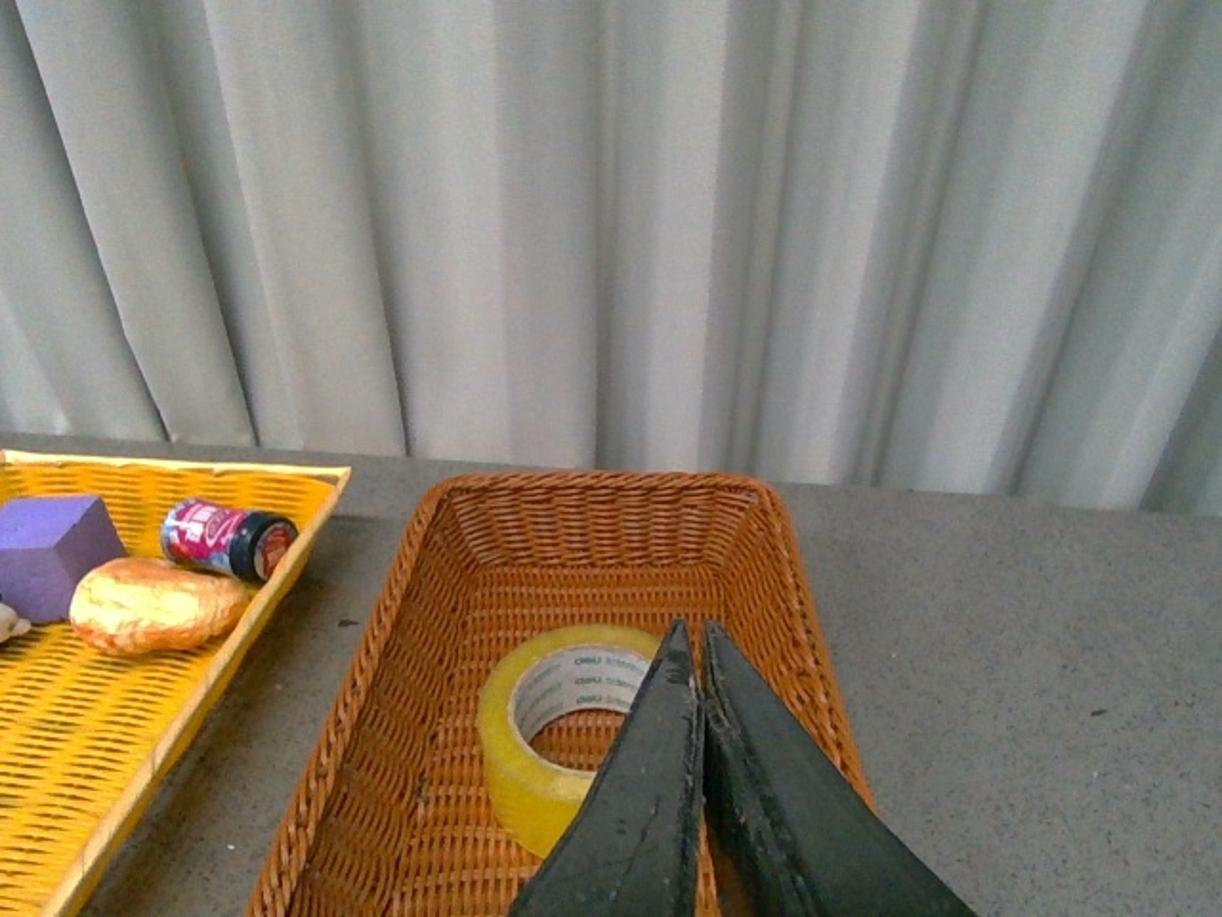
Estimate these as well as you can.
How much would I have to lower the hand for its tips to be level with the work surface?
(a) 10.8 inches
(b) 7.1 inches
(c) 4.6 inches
a
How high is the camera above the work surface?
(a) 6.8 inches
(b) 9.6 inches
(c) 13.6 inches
c
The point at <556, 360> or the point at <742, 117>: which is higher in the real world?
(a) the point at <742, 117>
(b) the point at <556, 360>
a
